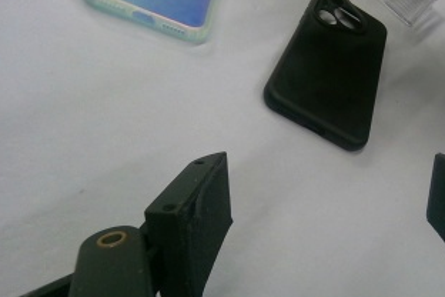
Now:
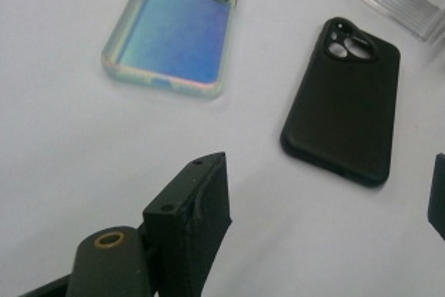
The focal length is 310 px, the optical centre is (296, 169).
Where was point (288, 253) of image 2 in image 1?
[264, 201]
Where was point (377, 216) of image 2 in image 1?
[353, 178]
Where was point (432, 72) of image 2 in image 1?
[415, 55]
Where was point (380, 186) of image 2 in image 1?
[359, 149]
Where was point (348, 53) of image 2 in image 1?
[338, 22]
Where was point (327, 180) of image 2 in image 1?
[307, 138]
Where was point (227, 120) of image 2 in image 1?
[211, 66]
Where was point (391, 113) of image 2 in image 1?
[374, 84]
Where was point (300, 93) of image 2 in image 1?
[287, 51]
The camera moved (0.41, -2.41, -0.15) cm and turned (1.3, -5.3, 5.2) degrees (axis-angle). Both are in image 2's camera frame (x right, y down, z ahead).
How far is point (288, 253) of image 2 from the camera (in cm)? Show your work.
Same point in image 1: (264, 201)
Lens distortion: small
Without the rotation = (264, 201) rotated by (-1.3, 5.3, -5.2) degrees = (296, 209)
Shift in y = 209 - 253 = -44 px
Pixels from centre = 209 - 169 = 40 px
Depth = (focal length · move down - pixels from centre · move ahead) / shift = (310 · (-2.41) - 40 · (-0.15)) / (-44) = (-747.1 - (-6)) / (-44) = -741.1 / (-44) = 16.8 cm
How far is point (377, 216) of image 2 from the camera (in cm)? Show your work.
Same point in image 1: (353, 178)
Lens distortion: small
Without the rotation = (353, 178) rotated by (-1.3, 5.3, -5.2) degrees = (384, 179)
Shift in y = 179 - 216 = -37 px
Pixels from centre = 179 - 169 = 10 px
Depth = (focal length · move down - pixels from centre · move ahead) / shift = (310 · (-2.41) - 10 · (-0.15)) / (-37) = (-747.1 - (-1.5)) / (-37) = -745.6 / (-37) = 20.2 cm
